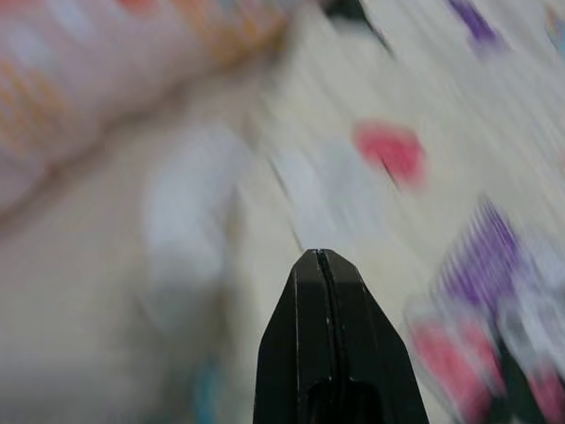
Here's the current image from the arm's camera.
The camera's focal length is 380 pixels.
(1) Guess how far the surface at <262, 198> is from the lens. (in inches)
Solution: Approx. 12.1 inches
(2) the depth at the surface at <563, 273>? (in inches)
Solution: Approx. 14.0 inches
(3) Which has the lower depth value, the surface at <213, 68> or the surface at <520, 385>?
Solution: The surface at <520, 385>
